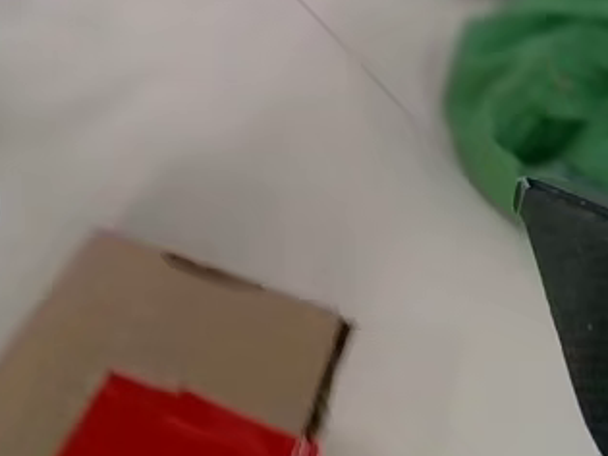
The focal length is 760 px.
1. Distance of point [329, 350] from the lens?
~24.7 centimeters
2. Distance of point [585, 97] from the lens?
~40.0 centimeters
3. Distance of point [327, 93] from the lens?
~44.7 centimeters
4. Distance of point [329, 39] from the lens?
~48.6 centimeters
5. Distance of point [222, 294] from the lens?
~25.4 centimeters
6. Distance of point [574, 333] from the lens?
~9.5 centimeters
